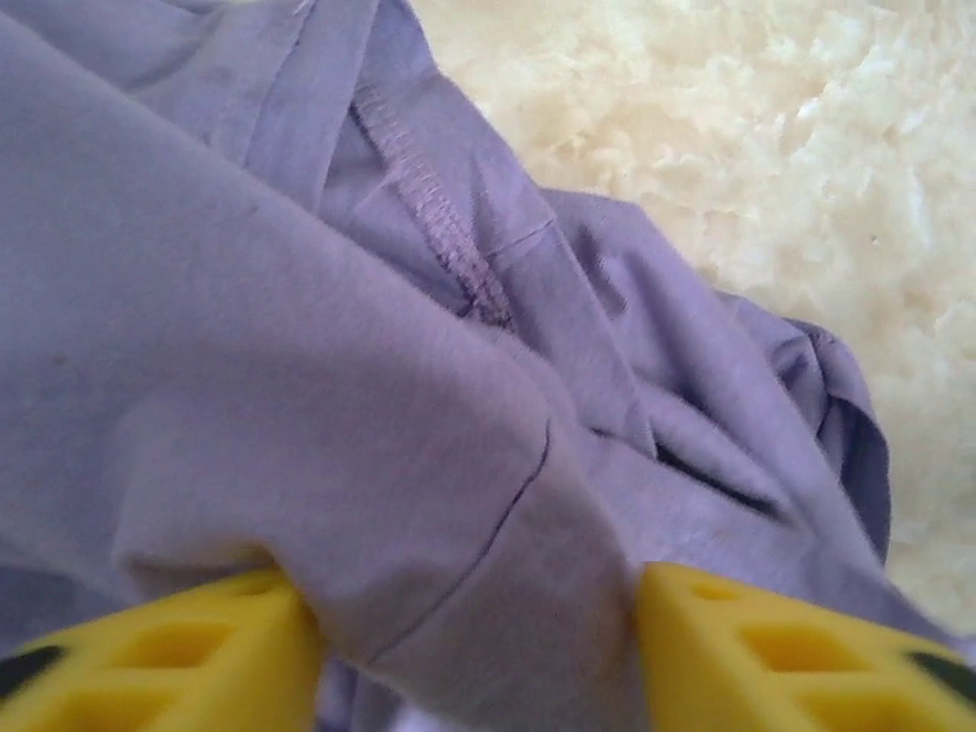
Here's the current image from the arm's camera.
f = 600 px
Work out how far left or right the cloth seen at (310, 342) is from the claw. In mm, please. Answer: 24 millimetres left
